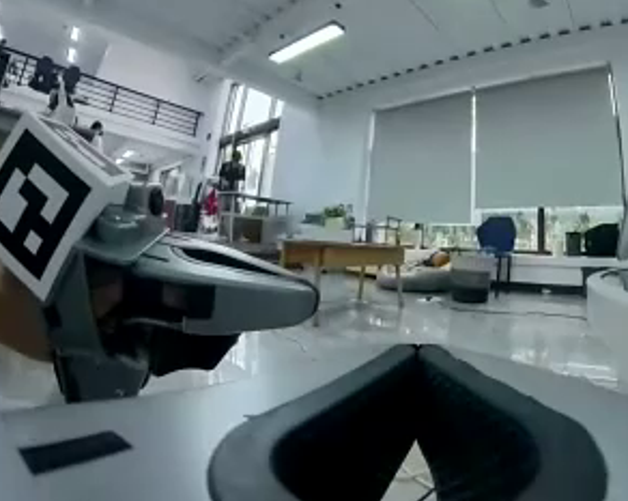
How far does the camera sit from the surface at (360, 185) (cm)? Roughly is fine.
472 cm
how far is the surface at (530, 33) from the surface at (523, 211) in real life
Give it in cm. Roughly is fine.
208 cm
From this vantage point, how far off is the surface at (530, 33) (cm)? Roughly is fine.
248 cm
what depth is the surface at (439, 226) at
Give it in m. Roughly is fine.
3.87 m
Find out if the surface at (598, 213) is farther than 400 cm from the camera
No
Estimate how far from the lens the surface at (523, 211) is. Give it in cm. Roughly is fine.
304 cm
